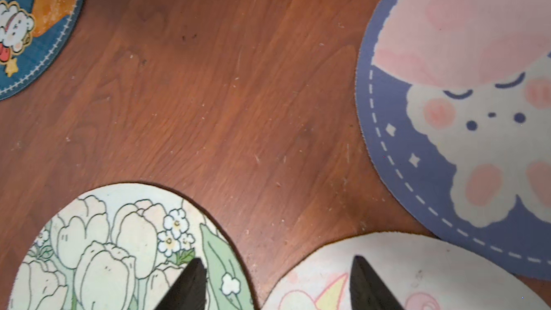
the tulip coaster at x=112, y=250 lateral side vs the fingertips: left
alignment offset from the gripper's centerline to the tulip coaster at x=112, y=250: 4.3 inches left and 2.6 inches down
